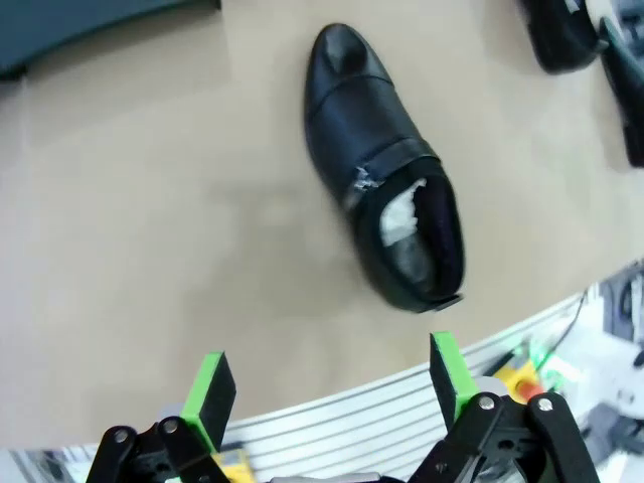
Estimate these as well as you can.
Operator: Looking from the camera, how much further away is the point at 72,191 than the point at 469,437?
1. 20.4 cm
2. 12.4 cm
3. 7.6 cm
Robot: 1
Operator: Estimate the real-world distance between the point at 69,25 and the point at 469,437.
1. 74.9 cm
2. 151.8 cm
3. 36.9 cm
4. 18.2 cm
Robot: 3
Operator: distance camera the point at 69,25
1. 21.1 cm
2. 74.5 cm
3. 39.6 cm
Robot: 1
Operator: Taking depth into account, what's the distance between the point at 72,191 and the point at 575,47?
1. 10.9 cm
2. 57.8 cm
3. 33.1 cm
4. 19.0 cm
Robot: 2
